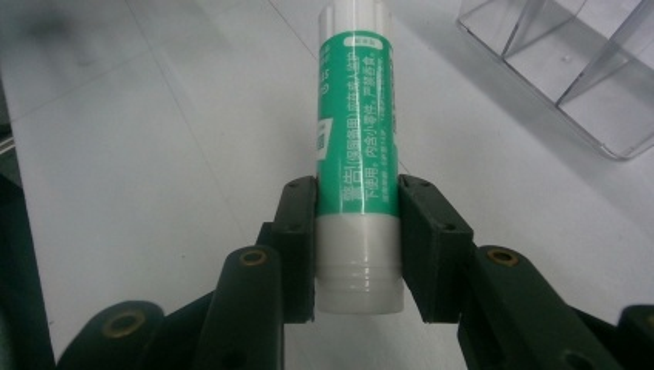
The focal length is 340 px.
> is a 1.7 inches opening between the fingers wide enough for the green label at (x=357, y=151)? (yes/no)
yes
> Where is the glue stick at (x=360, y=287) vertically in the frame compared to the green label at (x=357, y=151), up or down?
down
